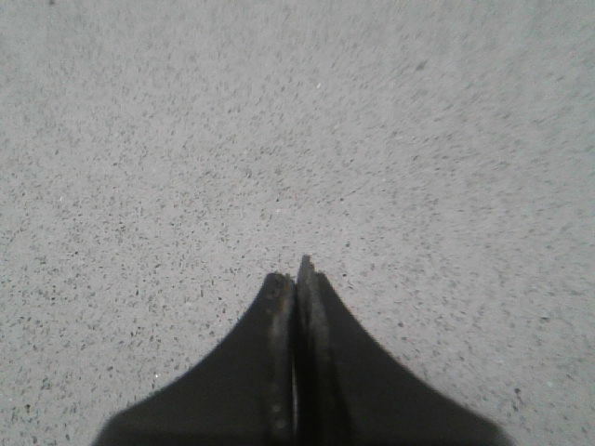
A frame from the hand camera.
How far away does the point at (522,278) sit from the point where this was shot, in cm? Around 24.6 cm.
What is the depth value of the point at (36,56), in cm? I'd estimate 40.2 cm.
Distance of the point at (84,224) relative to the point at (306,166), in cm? I get 14.7 cm.
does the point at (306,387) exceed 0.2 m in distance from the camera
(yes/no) no
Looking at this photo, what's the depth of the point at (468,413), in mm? About 64 mm from the camera.
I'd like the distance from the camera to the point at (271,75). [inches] It's roughly 14.2 in from the lens.
